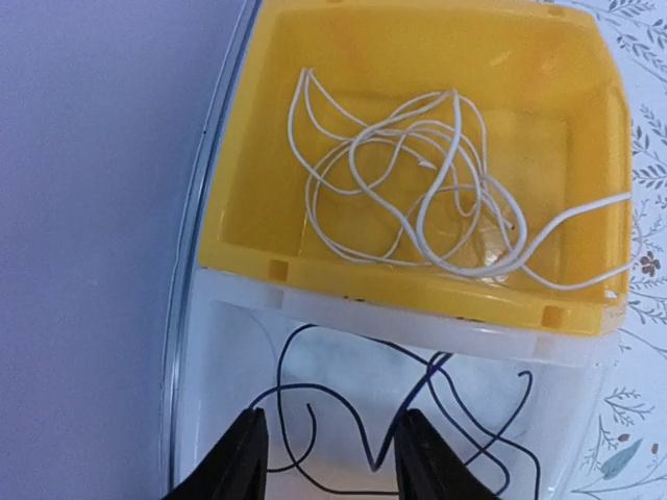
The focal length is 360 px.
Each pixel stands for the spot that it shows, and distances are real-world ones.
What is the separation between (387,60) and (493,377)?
167 mm

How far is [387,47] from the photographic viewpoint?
0.465ft

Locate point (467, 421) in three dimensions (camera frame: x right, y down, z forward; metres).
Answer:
(0.073, 0.095, 0.165)

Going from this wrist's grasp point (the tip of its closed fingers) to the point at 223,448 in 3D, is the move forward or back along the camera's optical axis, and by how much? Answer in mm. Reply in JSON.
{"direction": "back", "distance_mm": 24}

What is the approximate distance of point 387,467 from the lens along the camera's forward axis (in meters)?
0.174

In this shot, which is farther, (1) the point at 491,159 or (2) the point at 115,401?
(2) the point at 115,401

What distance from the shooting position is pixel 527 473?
0.152 metres

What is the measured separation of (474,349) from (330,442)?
12.6cm

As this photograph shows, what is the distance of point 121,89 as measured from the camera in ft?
0.624

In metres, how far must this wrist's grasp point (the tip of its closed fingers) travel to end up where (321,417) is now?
0.104

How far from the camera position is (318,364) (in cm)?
19.0

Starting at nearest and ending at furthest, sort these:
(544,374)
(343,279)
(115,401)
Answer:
(343,279)
(544,374)
(115,401)

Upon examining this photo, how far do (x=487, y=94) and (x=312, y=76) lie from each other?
90 mm

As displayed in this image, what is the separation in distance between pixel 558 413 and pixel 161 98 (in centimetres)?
31.2

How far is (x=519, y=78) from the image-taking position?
140 mm

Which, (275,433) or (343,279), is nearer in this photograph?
(343,279)

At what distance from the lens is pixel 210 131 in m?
0.279

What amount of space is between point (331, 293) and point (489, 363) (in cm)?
10.8

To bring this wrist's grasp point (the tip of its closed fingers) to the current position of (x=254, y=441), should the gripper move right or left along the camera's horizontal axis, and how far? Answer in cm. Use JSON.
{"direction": "left", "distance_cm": 2.0}

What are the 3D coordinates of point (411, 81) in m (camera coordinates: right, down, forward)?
(0.041, -0.083, 0.165)

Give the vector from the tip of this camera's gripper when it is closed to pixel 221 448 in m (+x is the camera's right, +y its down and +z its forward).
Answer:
(-0.025, -0.005, -0.024)

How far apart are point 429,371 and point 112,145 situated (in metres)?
0.236

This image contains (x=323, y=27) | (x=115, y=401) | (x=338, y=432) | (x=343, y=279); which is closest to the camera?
(x=343, y=279)

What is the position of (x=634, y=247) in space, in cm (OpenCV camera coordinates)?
(16.9, 0.1, 14.8)

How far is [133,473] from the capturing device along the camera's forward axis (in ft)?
0.800

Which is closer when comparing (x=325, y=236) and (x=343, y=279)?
(x=343, y=279)

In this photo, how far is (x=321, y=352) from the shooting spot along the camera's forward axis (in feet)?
0.624
